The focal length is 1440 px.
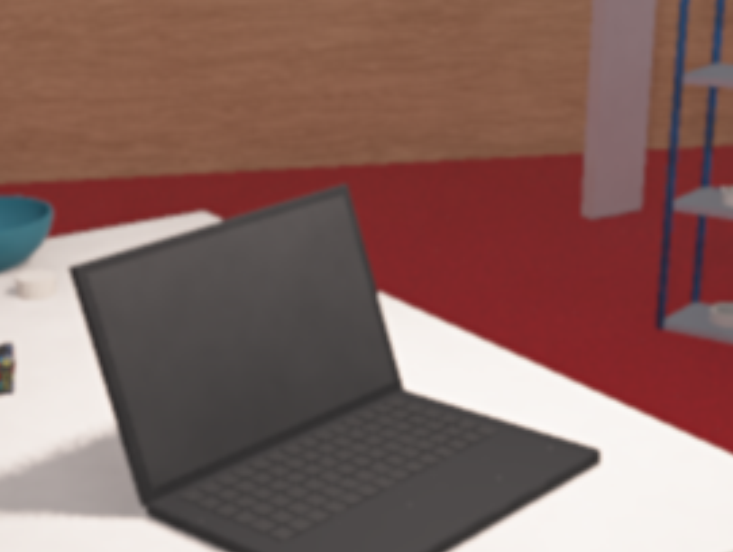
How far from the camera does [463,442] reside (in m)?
1.198

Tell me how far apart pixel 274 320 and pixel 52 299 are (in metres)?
0.485

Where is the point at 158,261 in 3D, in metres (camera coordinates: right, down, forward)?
(-0.164, -0.012, 1.134)

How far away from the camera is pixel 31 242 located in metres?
1.677

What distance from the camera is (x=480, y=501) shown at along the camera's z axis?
1095 millimetres

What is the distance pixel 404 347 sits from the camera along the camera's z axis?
4.759 feet

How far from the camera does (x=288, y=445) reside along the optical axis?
1195 mm

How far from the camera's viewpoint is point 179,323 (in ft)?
3.740

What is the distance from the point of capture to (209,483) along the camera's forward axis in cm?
112.3

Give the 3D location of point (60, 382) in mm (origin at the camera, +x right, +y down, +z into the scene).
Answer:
(-293, 102, 1364)

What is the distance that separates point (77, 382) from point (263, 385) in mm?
257

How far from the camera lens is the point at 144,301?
44.02 inches

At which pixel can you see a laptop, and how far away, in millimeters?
[296,404], 1216 millimeters
